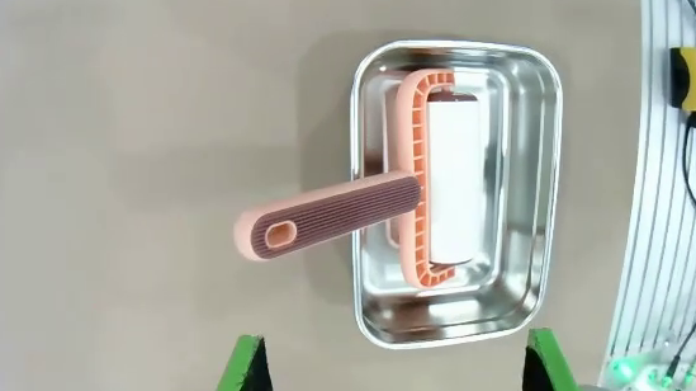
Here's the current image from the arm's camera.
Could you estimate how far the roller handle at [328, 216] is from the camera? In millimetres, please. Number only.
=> 214
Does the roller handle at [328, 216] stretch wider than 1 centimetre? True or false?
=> True.
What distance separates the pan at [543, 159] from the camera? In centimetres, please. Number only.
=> 28
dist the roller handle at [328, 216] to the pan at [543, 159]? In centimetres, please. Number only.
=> 15
